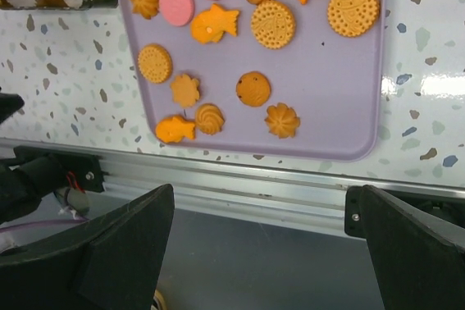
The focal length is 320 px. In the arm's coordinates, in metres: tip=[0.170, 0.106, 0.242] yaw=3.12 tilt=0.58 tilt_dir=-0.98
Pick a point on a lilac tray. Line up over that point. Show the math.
Lilac tray: pixel (328, 91)
Where the gripper would land: (343, 90)
Offset right in the picture ≈ -0.016 m
Offset up in the picture ≈ -0.002 m
Picture right, in the arm's axes = (cos(yaw), sin(yaw)) = (cos(3.12), sin(3.12)) = (-1.000, 0.022)
Picture up, in the arm's axes = (-sin(yaw), cos(yaw)) = (-0.022, -1.000)
Move = offset right * picture right + offset up * picture up = -0.016 * (-1.000, 0.022) + (-0.002) * (-0.022, -1.000) = (0.016, 0.002) m
Target = tip + move = (0.170, 0.106) + (0.016, 0.002) = (0.186, 0.108) m
Distance to move = sqrt(0.016^2 + 0.002^2) = 0.016 m
Already lined up (within 0.02 m)? 0.016 < 0.02, so yes
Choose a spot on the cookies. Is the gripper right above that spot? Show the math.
Cookies: pixel (272, 24)
Where the gripper would land: (343, 90)
Offset right in the picture ≈ -0.075 m
Offset up in the picture ≈ 0.066 m
Picture right, in the arm's axes = (cos(yaw), sin(yaw)) = (cos(3.12), sin(3.12)) = (-1.000, 0.022)
Picture up, in the arm's axes = (-sin(yaw), cos(yaw)) = (-0.022, -1.000)
Move = offset right * picture right + offset up * picture up = -0.075 * (-1.000, 0.022) + 0.066 * (-0.022, -1.000) = (0.074, -0.068) m
Target = tip + move = (0.170, 0.106) + (0.074, -0.068) = (0.244, 0.038) m
Distance to move = sqrt(0.074^2 + (-0.068)^2) = 0.100 m
Lined up (within 0.02 m)? 0.100 >= 0.02, so no
